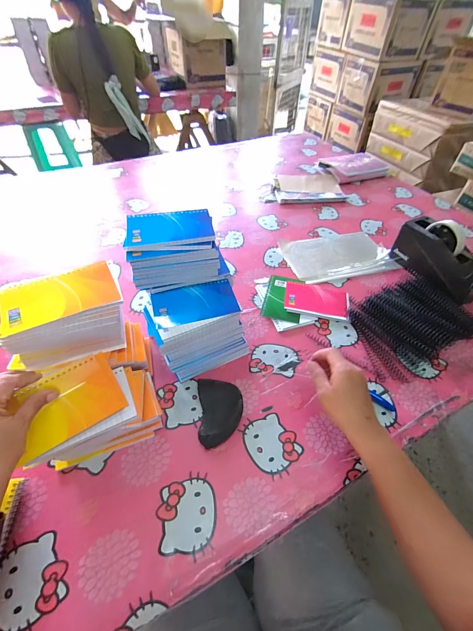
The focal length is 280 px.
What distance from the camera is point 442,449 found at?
1.15 meters

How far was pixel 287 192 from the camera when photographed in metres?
0.92

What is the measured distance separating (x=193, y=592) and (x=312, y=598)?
187 mm

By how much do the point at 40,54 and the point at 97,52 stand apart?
85.9 centimetres

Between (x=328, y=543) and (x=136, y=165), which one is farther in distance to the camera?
(x=136, y=165)

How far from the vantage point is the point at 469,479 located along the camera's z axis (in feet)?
3.56

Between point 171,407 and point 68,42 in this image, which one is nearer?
point 171,407

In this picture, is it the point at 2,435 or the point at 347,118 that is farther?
the point at 347,118

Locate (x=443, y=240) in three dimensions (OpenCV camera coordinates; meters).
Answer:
(0.440, -0.156, 0.599)

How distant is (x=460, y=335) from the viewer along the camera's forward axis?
1.685 feet

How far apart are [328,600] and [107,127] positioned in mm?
1914

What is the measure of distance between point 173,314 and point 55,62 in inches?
63.27

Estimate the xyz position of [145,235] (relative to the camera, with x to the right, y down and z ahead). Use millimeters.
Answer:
(-137, -119, 433)

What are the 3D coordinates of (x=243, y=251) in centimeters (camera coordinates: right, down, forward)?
(1.7, -15.8, 71.5)

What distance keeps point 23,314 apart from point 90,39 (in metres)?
1.55

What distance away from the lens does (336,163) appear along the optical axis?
3.361ft

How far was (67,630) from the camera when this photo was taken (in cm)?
27.7

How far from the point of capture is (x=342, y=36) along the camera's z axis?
2.09 meters

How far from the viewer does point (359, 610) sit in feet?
1.15

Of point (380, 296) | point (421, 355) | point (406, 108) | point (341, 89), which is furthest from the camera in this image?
point (341, 89)

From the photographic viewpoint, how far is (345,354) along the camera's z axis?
50.6 cm

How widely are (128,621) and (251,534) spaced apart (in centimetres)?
15.2

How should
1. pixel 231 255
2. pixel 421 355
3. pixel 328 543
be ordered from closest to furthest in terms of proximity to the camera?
pixel 328 543
pixel 421 355
pixel 231 255
